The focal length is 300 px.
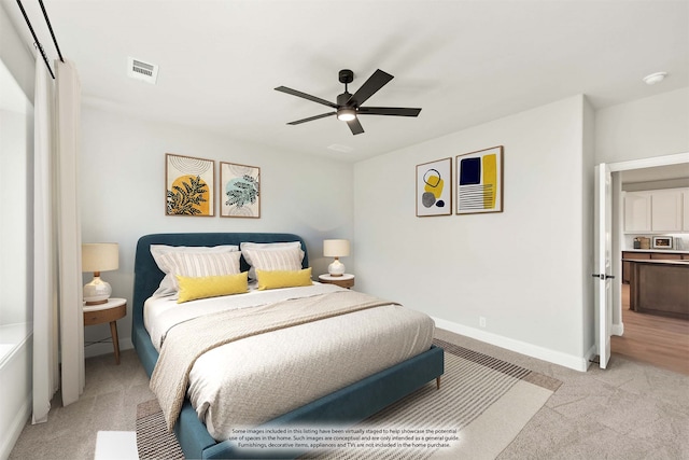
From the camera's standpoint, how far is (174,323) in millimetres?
2129

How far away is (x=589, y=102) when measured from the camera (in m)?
2.89

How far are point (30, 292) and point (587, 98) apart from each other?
4956 mm

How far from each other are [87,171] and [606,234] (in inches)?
200

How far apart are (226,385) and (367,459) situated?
3.10ft

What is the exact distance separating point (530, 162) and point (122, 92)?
13.0 feet

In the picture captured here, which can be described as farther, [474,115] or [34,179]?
[474,115]

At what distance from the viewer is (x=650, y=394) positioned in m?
2.33

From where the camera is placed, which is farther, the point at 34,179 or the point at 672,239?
the point at 672,239

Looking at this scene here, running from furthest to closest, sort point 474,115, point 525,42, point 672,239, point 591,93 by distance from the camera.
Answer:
1. point 672,239
2. point 474,115
3. point 591,93
4. point 525,42

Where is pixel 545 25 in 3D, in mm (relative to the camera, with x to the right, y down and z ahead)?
(1231, -1254, 1839)

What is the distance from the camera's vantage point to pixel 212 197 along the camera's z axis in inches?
148

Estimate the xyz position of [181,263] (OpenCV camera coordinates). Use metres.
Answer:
(-1.64, 0.34, 3.02)

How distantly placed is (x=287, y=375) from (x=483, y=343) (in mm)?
2699

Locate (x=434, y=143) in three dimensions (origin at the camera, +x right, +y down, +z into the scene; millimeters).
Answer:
(1202, -1152, 4012)

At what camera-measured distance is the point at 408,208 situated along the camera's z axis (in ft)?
14.3

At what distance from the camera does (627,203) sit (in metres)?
6.77

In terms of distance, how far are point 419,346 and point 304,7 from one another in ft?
7.73

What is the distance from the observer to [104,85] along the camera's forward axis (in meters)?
2.59

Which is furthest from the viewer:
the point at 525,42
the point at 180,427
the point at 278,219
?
the point at 278,219

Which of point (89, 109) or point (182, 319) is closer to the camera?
point (182, 319)

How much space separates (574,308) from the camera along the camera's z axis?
2.82m

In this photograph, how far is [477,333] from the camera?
3.56 metres
